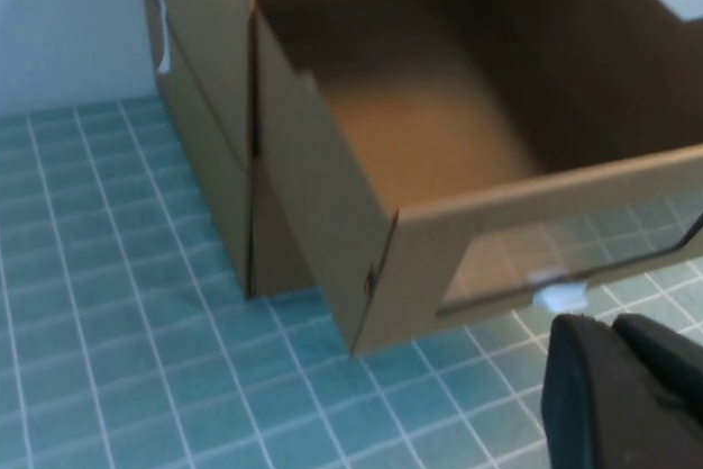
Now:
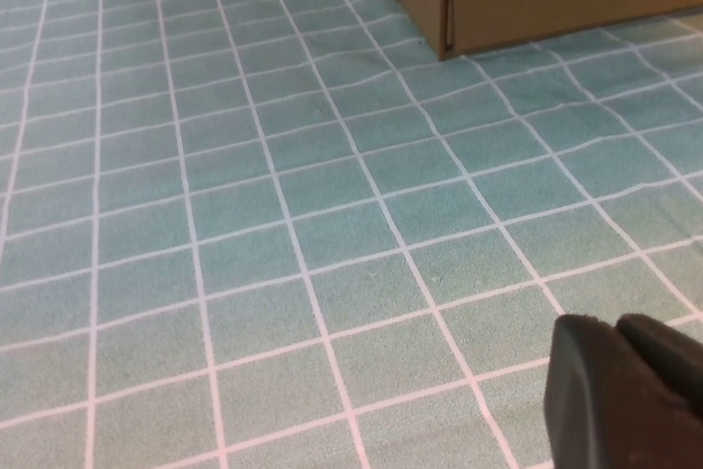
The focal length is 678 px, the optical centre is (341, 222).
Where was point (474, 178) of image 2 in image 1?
[265, 439]
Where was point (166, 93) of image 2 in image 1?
[7, 335]
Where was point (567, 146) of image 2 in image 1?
[333, 404]
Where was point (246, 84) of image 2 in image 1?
[80, 326]
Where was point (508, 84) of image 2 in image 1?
[295, 335]
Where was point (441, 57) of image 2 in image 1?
[246, 299]
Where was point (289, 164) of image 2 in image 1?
[117, 422]
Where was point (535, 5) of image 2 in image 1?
hidden
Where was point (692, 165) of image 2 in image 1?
[414, 424]
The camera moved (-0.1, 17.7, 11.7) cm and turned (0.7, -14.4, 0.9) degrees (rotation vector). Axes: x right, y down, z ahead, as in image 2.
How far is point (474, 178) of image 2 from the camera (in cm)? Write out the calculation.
In image 1: (265, 439)
Lens distortion: small
Without the rotation = (265, 439) rotated by (-0.7, 14.4, -0.9) degrees = (440, 449)
Parallax in y = 449 − 178 = 271 px
Pixels from centre = 449 − 222 = 227 px
Depth = (focal length × move down − pixels from centre × move ahead) ÷ parallax = (678 × 17.7 − 227 × 11.7) ÷ 271 = (12000.6 − 2655.9) ÷ 271 = 9344.7 ÷ 271 = 34.5 cm
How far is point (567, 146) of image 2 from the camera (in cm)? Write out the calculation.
In image 1: (333, 404)
Lens distortion: small
Without the rotation = (333, 404) rotated by (-0.7, 14.4, -0.9) degrees = (510, 417)
Parallax in y = 417 − 146 = 271 px
Pixels from centre = 417 − 222 = 195 px
Depth = (focal length × move down − pixels from centre × move ahead) ÷ parallax = (678 × 17.7 − 195 × 11.7) ÷ 271 = (12000.6 − 2281.5) ÷ 271 = 9719.1 ÷ 271 = 35.9 cm
